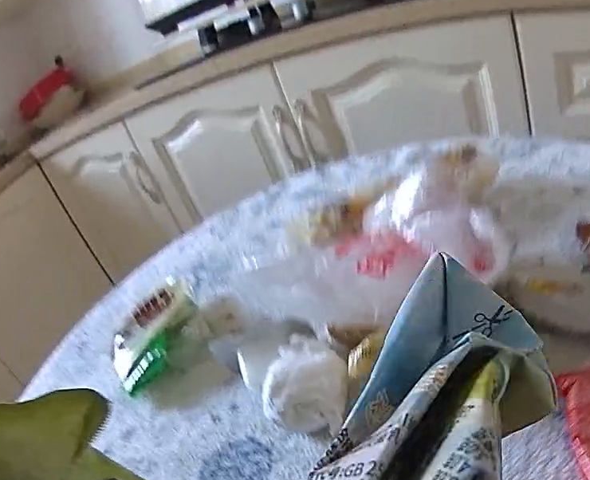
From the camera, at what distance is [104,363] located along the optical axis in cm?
31.7

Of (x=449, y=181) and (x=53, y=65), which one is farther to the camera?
(x=53, y=65)

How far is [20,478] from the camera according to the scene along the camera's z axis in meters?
0.130

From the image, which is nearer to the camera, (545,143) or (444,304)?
(444,304)

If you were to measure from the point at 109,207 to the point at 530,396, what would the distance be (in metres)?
1.260

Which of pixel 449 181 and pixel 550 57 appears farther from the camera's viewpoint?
pixel 550 57

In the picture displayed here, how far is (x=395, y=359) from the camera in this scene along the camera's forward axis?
92 millimetres

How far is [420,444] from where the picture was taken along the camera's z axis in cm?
7.2

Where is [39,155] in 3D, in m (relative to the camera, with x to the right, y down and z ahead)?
(-0.697, -0.260, 1.205)

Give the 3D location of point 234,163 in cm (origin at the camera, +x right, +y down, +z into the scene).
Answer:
(-12.4, -15.5, 97.6)

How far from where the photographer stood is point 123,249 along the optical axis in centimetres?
131.0

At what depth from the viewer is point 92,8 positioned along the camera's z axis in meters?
1.522

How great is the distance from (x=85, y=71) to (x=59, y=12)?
275 millimetres

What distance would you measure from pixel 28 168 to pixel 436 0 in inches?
42.46

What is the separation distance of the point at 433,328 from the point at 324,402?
104 mm

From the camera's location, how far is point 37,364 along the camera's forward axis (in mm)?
1174

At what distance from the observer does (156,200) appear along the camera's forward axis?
3.716 ft
